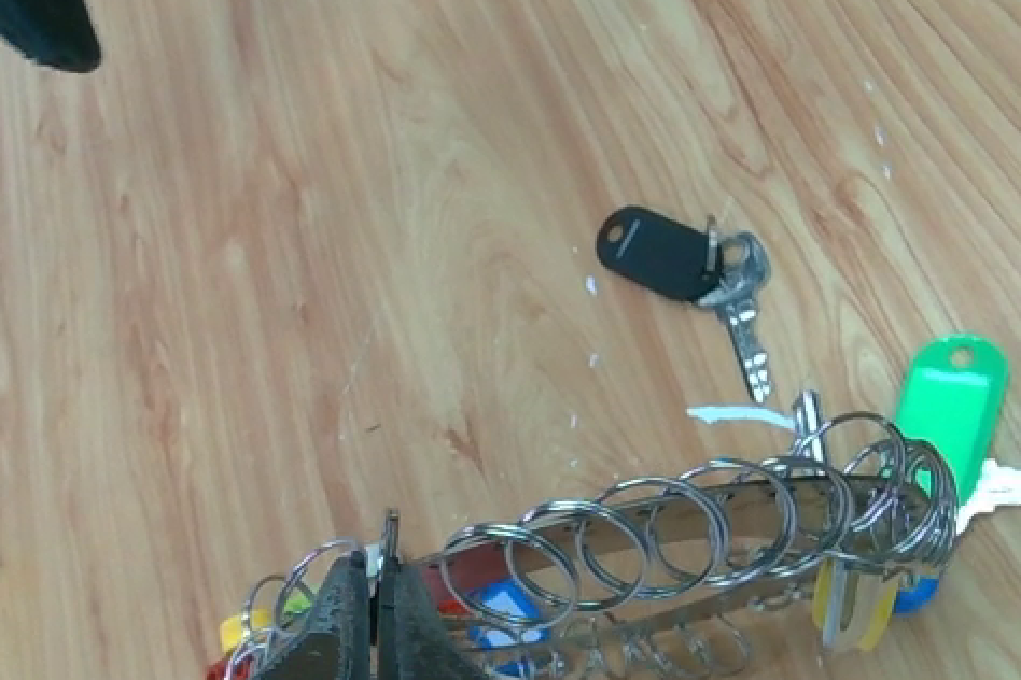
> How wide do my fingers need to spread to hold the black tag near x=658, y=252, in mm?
22 mm
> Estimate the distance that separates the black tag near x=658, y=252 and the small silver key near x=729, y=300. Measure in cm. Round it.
3 cm
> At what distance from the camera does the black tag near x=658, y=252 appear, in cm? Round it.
30 cm
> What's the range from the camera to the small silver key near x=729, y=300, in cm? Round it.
28 cm
